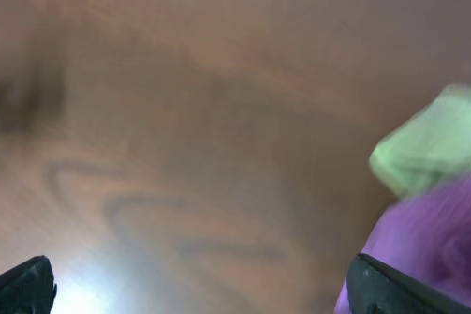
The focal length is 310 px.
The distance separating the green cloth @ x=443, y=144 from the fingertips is 29.5 cm.
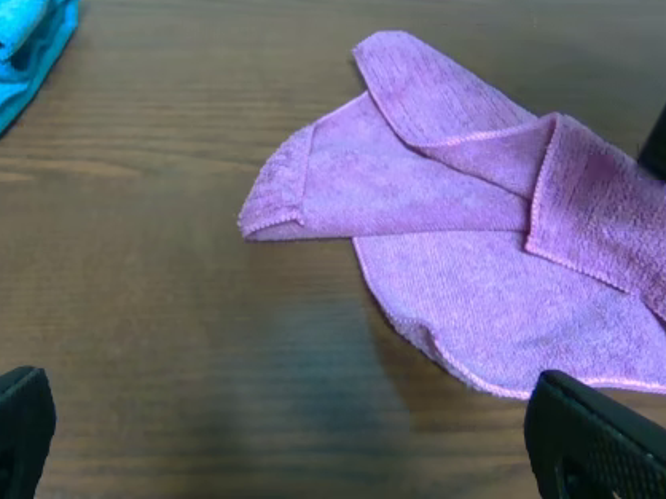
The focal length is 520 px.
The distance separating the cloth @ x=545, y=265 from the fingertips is 22.8 cm.
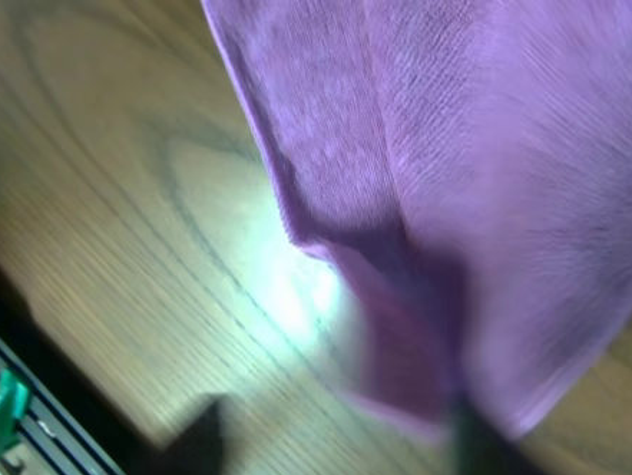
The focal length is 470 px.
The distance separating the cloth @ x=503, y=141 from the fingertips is 11.0 cm.
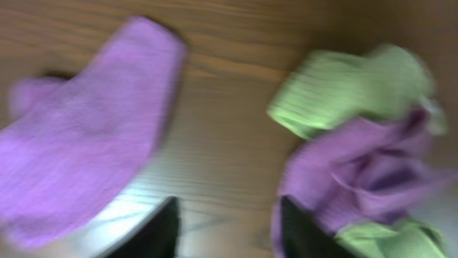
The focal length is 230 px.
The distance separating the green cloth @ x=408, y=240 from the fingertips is 30.5 cm.
